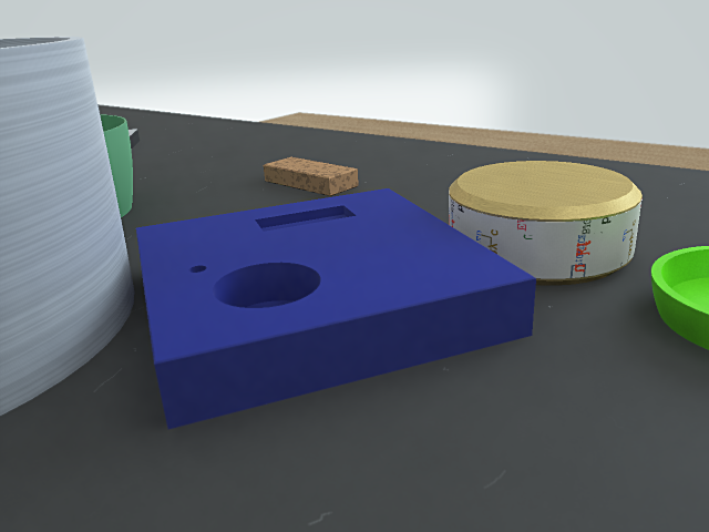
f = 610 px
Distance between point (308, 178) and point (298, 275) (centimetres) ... 17.9 centimetres
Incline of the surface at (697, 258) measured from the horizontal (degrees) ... 79°
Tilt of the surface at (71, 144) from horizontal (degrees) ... 90°
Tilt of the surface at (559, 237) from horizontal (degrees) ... 90°
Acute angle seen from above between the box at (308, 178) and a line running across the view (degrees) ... 43°
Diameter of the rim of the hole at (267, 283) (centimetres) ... 3.9 centimetres
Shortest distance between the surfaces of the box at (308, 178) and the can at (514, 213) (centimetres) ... 10.8 centimetres
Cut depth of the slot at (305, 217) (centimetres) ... 0.5 centimetres
